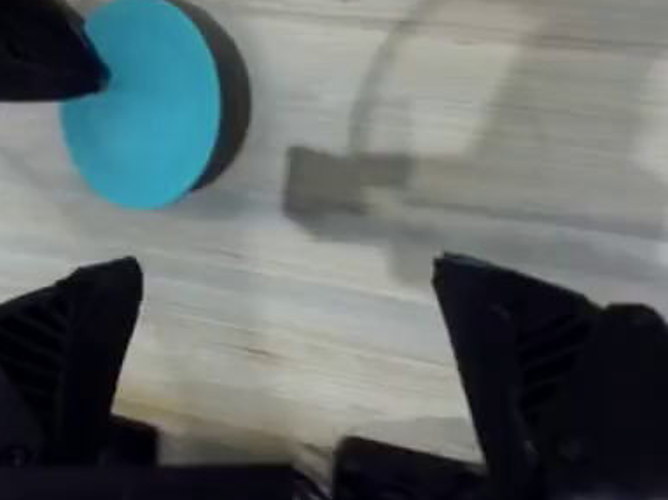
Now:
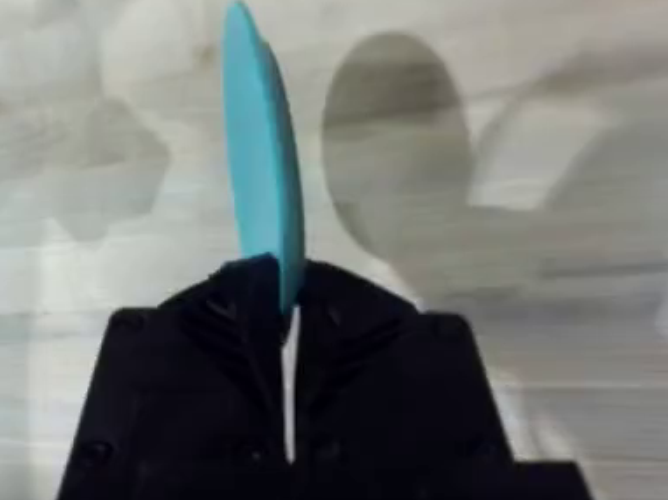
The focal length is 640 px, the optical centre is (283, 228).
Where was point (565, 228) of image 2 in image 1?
[427, 159]
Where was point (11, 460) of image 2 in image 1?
out of view
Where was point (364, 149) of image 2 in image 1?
[265, 43]
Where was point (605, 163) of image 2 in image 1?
[476, 110]
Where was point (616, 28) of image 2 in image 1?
out of view
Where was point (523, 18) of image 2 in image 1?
out of view
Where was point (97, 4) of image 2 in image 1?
out of view
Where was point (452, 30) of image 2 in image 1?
out of view
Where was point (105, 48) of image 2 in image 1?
out of view
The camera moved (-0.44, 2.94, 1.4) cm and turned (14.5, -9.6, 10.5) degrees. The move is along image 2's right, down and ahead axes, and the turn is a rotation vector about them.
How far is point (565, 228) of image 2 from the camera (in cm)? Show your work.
Match in image 1: (427, 159)
Lens distortion: small
Corrected for the turn = (427, 159) rotated by (-14.5, 9.6, -10.5) degrees = (544, 285)
Shift in y = 285 - 228 = 57 px
Pixels from centre = 285 - 228 = 57 px
Depth = (focal length × move down - pixels from centre × move ahead) / shift = (640 × 2.94 - 57 × 1.4) / 57 = (1881.6 - 79.8) / 57 = 1801.8 / 57 = 31.6 cm
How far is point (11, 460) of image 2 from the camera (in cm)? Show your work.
Match in image 1: out of view, so can't triangulate
Estimated depth ≈ 46.6 cm
